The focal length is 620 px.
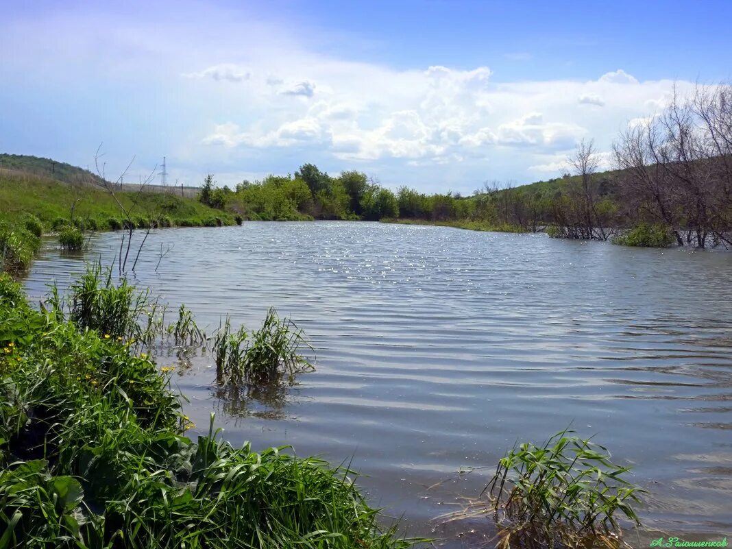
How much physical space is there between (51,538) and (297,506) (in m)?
1.04

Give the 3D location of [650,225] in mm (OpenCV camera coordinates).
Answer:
(15156, -2596, 33219)

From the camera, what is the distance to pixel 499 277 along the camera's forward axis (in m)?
17.0

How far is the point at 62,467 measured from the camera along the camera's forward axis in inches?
117

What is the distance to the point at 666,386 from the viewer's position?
21.4 ft

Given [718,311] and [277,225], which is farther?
[277,225]

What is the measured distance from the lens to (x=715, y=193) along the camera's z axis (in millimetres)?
28969

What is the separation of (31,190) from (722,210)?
1354 inches

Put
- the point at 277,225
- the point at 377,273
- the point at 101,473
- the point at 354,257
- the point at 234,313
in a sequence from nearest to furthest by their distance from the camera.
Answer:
the point at 101,473 < the point at 234,313 < the point at 377,273 < the point at 354,257 < the point at 277,225

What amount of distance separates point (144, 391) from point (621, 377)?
508 centimetres

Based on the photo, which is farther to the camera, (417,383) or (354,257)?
(354,257)

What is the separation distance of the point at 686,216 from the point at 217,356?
1233 inches

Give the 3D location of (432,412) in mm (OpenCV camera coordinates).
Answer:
(590, 1234, 5551)

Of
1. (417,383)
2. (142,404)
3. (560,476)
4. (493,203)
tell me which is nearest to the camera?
(560,476)

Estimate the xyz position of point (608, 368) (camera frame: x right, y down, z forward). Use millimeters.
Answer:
(2814, 1087, 7211)

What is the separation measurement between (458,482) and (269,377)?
2684 mm

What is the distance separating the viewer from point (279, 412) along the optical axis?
5484 millimetres

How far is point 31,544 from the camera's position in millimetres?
2504

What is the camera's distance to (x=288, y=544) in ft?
8.86

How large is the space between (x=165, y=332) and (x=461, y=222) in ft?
223

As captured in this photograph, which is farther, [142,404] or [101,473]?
[142,404]

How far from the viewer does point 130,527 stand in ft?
8.93

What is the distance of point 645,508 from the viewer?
3869mm
